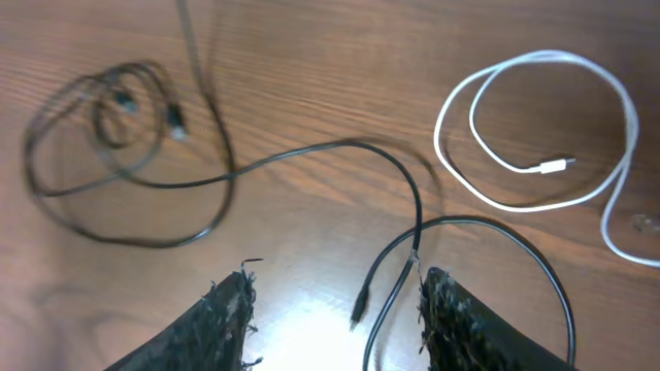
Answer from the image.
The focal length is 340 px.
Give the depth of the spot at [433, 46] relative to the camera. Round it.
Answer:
32 centimeters.
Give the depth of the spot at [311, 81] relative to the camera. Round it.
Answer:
35 centimeters.
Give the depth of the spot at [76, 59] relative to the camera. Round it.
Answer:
47 centimeters.
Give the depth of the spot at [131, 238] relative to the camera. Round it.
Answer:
39 centimeters.
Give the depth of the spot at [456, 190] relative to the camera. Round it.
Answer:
29 centimeters.
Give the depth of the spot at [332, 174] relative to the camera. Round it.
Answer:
33 centimeters.
